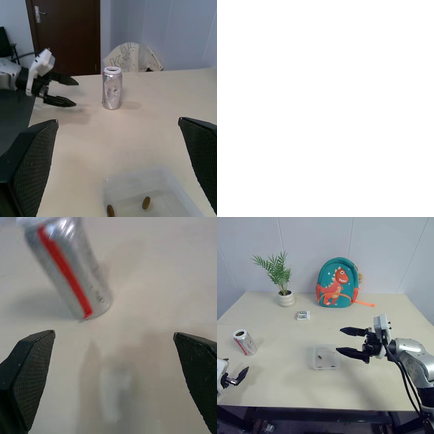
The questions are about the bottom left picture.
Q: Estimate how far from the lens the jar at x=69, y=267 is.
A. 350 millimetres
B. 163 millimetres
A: B
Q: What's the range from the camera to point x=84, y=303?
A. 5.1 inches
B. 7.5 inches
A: B
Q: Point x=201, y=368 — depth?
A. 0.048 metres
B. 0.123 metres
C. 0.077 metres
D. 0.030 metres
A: C
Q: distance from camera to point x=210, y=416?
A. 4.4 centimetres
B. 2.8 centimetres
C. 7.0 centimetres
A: C
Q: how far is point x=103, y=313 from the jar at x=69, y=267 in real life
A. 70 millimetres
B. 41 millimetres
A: A
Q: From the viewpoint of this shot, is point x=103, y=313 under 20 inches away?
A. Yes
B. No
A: A
